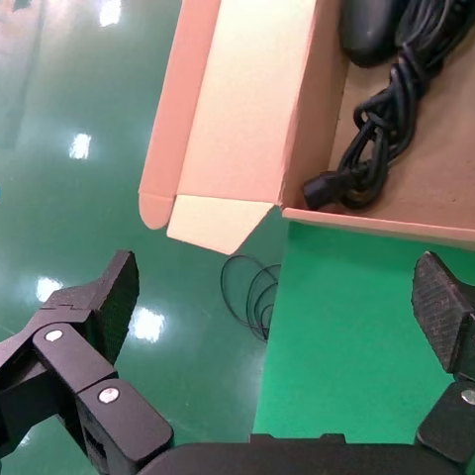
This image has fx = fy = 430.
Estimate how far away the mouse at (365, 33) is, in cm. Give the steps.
Actual size ≈ 4.0 cm
Opposite edges: (339, 33), (394, 33)
Size in the image = 394 - 339 = 55 px
Depth = focal length * actual size / size in the image = 430 * 4.0 / 55 = 31.3 cm
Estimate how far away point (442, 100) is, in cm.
29.9
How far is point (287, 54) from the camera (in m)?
0.382
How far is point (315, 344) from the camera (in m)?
0.336
